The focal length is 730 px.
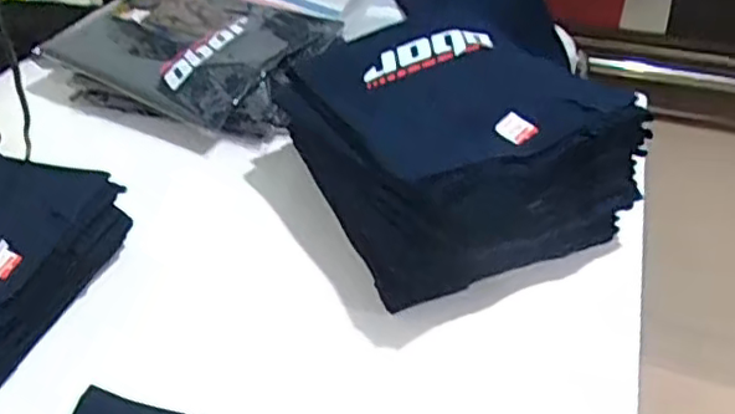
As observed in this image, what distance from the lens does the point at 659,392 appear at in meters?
1.623

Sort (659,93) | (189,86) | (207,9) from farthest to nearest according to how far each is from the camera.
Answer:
(659,93) > (207,9) > (189,86)

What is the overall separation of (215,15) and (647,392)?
121.4 centimetres

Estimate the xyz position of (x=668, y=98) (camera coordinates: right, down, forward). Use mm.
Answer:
(907, -326, 2237)

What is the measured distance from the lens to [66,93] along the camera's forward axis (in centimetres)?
108.0

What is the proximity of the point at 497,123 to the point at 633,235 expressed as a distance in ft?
0.710

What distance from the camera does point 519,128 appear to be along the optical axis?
0.784 meters

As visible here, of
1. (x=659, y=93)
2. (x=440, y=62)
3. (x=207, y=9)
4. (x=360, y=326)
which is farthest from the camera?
(x=659, y=93)

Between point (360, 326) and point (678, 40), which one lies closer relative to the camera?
point (360, 326)

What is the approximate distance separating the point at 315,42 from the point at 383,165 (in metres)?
0.357

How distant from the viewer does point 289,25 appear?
1.107 metres

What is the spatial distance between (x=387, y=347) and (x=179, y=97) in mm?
482

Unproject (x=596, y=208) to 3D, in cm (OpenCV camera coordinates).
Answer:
(25.2, 0.1, 81.7)

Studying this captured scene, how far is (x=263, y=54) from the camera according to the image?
1.046m

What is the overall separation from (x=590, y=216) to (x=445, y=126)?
19.1 centimetres

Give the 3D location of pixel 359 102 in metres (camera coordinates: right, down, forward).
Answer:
(-0.009, -0.118, 0.828)

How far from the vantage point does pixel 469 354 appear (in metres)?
0.811

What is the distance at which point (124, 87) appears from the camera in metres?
1.039

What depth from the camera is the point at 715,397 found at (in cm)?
160.7

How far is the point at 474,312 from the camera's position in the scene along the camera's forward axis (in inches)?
31.00

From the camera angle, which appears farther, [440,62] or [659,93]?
[659,93]

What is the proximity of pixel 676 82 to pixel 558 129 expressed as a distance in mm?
1586

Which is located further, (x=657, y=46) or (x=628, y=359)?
(x=657, y=46)
